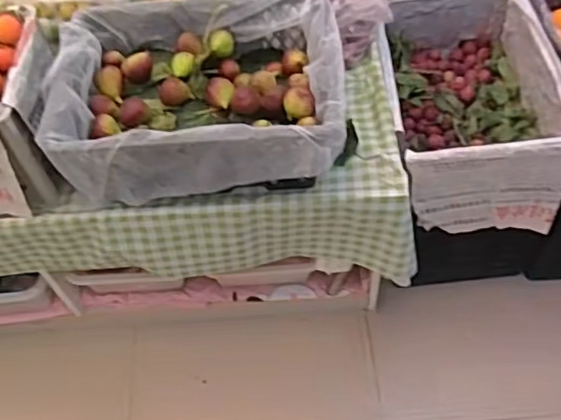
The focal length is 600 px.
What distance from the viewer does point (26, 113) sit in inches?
40.52

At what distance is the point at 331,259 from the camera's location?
1.29 m

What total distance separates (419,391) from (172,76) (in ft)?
3.05

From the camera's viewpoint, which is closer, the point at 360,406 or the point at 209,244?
the point at 209,244

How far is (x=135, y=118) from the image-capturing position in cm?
109.6

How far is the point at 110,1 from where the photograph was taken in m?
1.16

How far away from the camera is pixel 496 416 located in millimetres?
1425

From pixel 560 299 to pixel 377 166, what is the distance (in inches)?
30.66

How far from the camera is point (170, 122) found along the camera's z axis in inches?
43.03

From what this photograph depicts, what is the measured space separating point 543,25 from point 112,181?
3.147ft

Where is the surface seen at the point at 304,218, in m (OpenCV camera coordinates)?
(0.045, 0.016, 1.122)

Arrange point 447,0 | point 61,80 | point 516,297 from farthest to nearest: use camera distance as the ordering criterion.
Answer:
point 516,297 > point 447,0 > point 61,80

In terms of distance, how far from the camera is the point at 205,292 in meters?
1.52

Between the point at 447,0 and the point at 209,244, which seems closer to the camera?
the point at 209,244

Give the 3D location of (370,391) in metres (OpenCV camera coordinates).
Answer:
(0.216, 0.435, 1.437)

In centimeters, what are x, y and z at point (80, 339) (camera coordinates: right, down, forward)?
(-50.4, 32.7, 150.2)

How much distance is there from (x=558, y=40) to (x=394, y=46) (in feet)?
1.16

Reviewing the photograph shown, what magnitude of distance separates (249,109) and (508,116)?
0.63m

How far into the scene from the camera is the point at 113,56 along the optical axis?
115.5cm

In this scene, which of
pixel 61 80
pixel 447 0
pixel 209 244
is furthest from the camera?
pixel 447 0

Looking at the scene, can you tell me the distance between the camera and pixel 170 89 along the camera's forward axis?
3.647 ft

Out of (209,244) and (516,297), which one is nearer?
(209,244)

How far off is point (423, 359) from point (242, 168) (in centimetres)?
78.1
